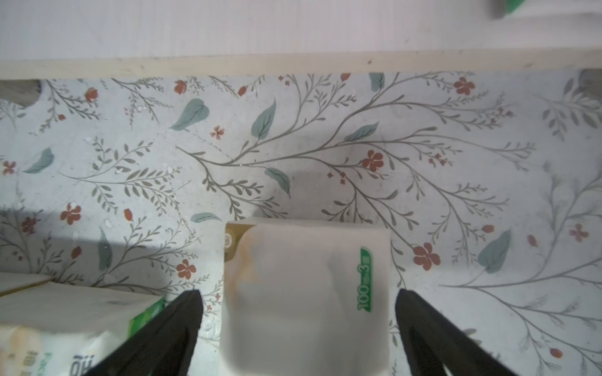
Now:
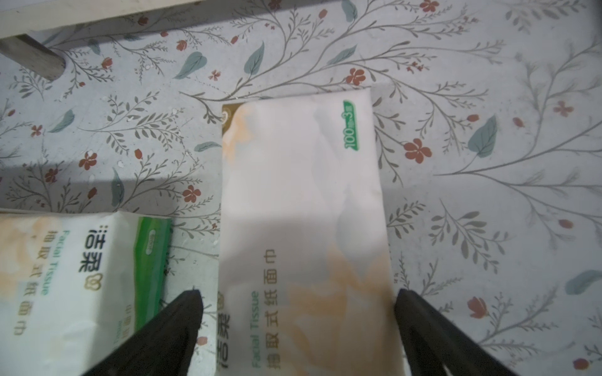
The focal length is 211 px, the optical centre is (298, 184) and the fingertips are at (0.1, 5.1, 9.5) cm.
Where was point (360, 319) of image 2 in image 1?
out of view
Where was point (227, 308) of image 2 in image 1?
out of view
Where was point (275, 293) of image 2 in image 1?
out of view
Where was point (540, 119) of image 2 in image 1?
[554, 240]
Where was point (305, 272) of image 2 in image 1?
out of view
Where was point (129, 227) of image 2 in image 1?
[118, 339]
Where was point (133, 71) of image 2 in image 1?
[122, 111]
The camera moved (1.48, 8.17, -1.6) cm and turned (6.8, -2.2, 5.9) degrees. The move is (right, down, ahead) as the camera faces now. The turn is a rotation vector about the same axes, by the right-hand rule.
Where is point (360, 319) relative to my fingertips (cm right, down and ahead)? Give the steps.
Same point in image 1: out of view, so can't triangulate
Depth ≈ 9.6 cm
Right of the camera ≈ 2.8 cm
Down from the camera ≈ 5.7 cm
Offset = (right, down, depth) - fingertips = (2.8, 5.7, 9.6) - (0.1, 5.1, 9.5) = (2.7, 0.6, 0.1) cm
Between the fingers? maybe
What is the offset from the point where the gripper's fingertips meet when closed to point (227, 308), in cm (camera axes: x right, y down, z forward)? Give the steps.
Same point in image 1: out of view, so can't triangulate
Depth ≈ 10.1 cm
Right of the camera ≈ -3.4 cm
Down from the camera ≈ 5.6 cm
Offset = (right, down, depth) - fingertips = (-3.4, 5.6, 10.1) - (0.1, 5.1, 9.5) = (-3.5, 0.5, 0.6) cm
Between the fingers? maybe
